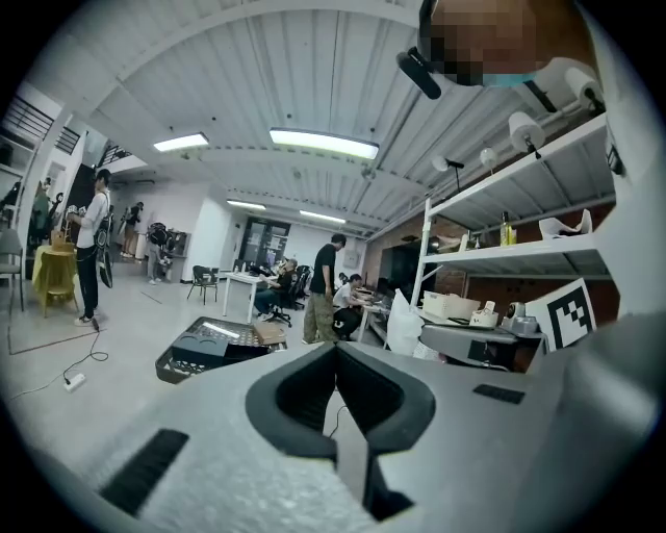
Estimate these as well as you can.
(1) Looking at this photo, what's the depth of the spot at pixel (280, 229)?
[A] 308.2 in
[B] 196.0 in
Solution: B
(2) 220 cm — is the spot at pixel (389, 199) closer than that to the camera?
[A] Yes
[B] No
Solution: B
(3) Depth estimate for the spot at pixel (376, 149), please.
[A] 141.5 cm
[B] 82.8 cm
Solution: A
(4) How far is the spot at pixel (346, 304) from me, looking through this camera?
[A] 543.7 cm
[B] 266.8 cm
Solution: B
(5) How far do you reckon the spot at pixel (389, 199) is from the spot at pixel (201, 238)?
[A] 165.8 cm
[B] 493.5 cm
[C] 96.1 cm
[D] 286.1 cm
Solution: B
